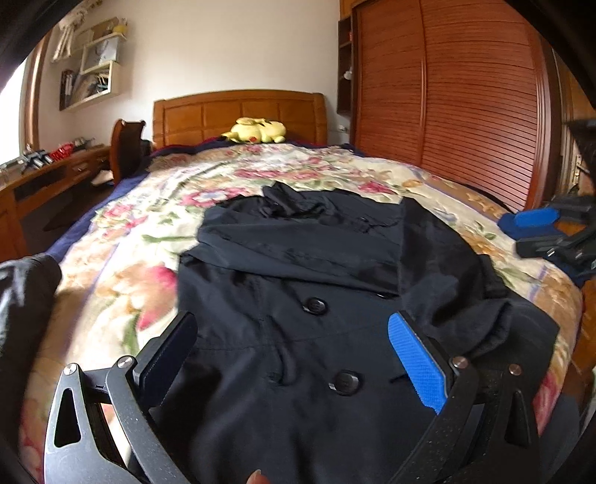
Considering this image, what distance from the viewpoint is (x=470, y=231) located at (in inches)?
17.75

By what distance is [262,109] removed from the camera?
1540 mm

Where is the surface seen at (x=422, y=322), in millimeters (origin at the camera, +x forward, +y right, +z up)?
(212, 141, -78)

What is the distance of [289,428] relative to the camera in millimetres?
130

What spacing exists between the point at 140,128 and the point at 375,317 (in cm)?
155.7

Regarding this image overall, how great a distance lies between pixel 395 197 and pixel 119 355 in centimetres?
73.2

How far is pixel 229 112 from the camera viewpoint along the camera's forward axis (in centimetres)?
147.9

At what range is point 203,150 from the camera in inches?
52.44

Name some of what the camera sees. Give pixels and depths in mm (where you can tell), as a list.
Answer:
- floral bedspread [123,242]: 388 mm
- slatted wardrobe [466,93]
- large black coat [298,261]: 329 mm
- yellow plush toy [257,130]: 1424 mm
- wooden headboard [238,115]: 1509 mm

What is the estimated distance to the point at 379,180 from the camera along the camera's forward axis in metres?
0.810

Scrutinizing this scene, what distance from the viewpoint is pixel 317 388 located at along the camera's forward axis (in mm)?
163

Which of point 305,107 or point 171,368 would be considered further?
point 305,107

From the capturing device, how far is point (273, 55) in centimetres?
137.8

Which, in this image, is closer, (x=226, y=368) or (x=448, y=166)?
(x=226, y=368)

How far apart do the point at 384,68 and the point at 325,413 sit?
1.660m

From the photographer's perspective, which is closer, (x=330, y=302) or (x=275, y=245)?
(x=330, y=302)

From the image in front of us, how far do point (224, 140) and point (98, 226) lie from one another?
1098mm

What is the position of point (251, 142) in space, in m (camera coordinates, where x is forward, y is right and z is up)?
(1.434, -0.279, 0.737)
